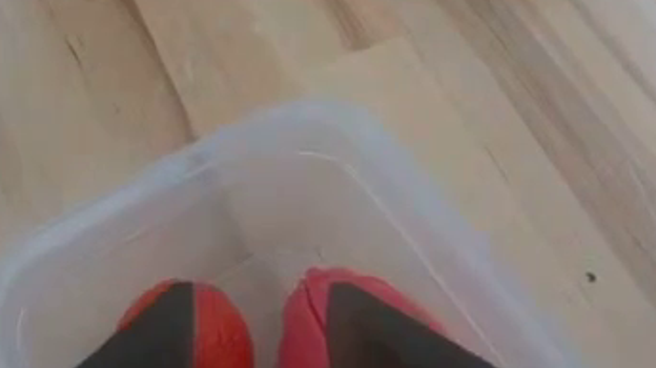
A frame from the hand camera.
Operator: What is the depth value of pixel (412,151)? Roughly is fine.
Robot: Roughly 23 centimetres.
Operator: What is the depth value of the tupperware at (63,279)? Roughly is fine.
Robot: Roughly 15 centimetres.
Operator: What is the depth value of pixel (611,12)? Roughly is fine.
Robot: Roughly 27 centimetres.
